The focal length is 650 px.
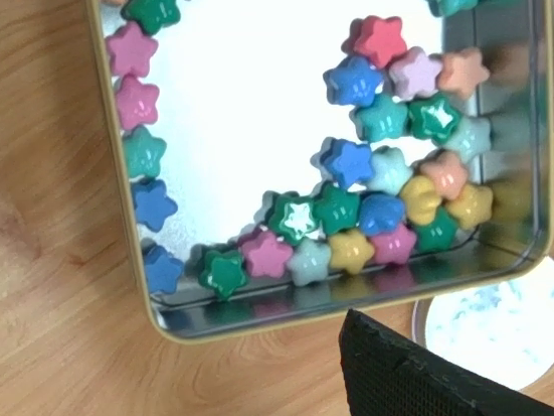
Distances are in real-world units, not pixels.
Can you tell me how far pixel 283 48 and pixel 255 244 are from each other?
0.092m

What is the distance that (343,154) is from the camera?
31.5 cm

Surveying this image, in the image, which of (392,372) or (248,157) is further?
(248,157)

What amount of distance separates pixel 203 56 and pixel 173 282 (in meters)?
0.105

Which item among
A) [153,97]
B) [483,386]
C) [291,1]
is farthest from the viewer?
[291,1]

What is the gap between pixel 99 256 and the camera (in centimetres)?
30.9

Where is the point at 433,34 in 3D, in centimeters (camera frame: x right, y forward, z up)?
(7.2, 33.3, 8.2)

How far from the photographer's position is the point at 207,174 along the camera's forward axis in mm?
312

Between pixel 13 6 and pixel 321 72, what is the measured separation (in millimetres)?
145

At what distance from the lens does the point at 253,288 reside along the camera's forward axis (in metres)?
0.323

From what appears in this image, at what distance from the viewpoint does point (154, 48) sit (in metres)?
0.284

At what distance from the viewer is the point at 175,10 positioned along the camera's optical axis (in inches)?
11.22

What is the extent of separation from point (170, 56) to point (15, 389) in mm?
180

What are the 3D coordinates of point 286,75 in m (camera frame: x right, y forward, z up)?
(0.003, 0.315, 0.062)

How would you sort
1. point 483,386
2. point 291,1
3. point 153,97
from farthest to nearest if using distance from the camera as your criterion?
point 291,1
point 153,97
point 483,386

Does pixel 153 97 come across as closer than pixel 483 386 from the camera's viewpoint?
No

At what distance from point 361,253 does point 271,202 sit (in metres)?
0.050

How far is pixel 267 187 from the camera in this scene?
32.2 cm

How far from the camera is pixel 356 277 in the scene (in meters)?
0.332

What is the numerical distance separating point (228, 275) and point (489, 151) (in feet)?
0.467

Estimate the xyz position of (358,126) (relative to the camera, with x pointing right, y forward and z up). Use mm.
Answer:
(37, 330, 39)

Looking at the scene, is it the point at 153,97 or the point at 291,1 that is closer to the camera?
the point at 153,97

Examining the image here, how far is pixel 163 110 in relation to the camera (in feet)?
0.986
